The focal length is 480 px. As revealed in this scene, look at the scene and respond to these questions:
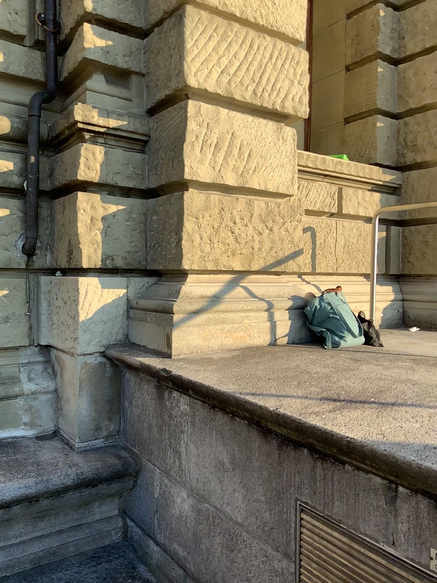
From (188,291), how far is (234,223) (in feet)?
1.73

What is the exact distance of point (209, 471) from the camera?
7.27 feet

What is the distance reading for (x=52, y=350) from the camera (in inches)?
124

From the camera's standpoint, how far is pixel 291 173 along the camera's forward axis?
315cm

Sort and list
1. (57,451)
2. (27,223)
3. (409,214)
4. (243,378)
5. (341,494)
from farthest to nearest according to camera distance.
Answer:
(409,214) > (27,223) > (57,451) > (243,378) > (341,494)

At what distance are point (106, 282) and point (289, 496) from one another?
1.65 metres

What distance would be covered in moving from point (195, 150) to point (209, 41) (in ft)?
2.08

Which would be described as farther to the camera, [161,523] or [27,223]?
[27,223]

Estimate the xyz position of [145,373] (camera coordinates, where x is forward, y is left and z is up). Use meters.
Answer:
(2.58, 0.38, -0.47)

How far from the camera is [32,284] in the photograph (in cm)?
309

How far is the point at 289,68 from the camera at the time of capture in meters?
3.10

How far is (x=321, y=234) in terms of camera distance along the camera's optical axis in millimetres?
3955

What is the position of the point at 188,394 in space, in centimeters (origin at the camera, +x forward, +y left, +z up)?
(223, 13, -50)

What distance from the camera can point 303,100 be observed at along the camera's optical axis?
3145 mm

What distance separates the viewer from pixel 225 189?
286cm

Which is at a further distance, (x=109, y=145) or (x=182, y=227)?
(x=109, y=145)

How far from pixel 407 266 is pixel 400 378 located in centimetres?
275

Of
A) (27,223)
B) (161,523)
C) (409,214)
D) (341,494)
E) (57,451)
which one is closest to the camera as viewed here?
(341,494)

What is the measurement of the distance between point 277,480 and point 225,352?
0.89 meters

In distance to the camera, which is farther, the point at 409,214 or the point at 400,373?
the point at 409,214

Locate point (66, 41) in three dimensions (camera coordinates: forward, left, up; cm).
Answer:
(314, 99, 159)

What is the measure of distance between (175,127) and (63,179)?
0.86m

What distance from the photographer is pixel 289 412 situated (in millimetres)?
1627
